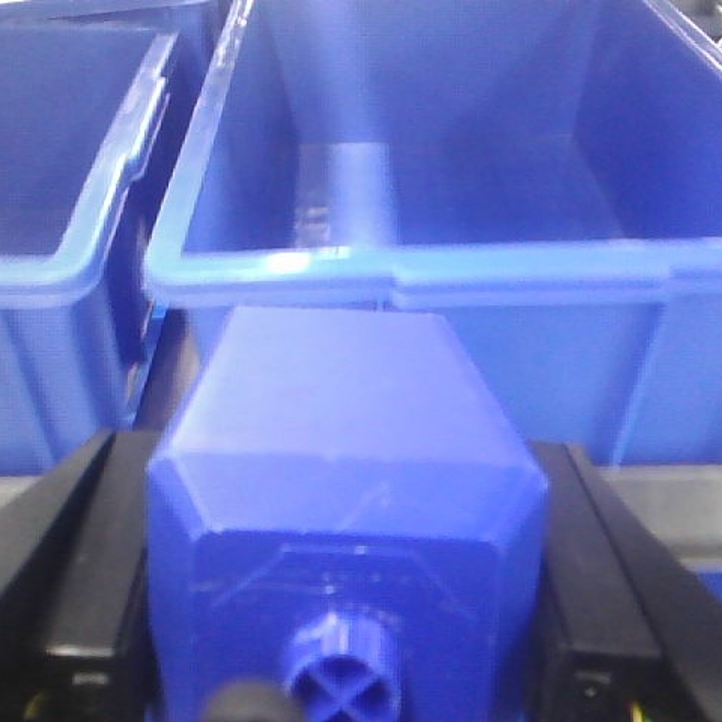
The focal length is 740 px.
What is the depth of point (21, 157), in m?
0.651
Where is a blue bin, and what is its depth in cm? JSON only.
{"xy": [3, 139], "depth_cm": 64.2}
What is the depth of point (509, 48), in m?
0.709
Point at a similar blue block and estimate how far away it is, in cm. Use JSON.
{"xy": [348, 495], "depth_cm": 7.6}
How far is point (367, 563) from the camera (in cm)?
7.3
